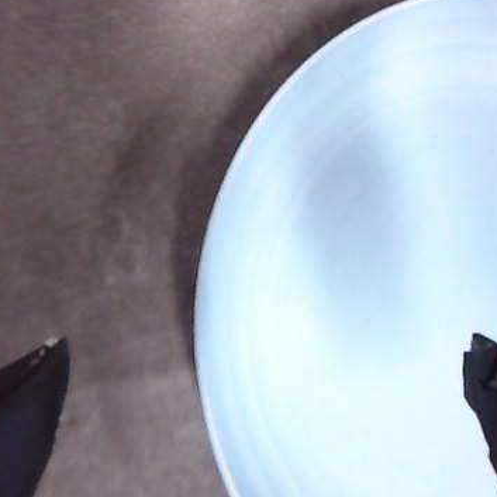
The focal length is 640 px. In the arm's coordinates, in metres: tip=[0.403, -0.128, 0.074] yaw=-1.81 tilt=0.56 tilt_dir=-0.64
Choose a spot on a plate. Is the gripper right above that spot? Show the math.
Plate: at (485, 161)
Spot straight below the gripper: (221, 349)
Error right in the picture ~ 0.095 m
Error up in the picture ~ 0.064 m
Picture right, in the arm's axes = (cos(yaw), sin(yaw)) = (cos(-1.81), sin(-1.81)) = (-0.237, -0.972)
Picture up, in the arm's axes = (-sin(yaw), cos(yaw)) = (0.972, -0.237)
Move = error right * picture right + error up * picture up = 0.095 * (-0.237, -0.972) + 0.064 * (0.972, -0.237) = (0.040, -0.108) m
Target = tip + move = (0.403, -0.128) + (0.040, -0.108) = (0.443, -0.236) m
Distance to move = sqrt(0.040**2 + (-0.108)**2) = 0.115 m
Lined up (within 0.02 m)? 0.115 >= 0.02, so no
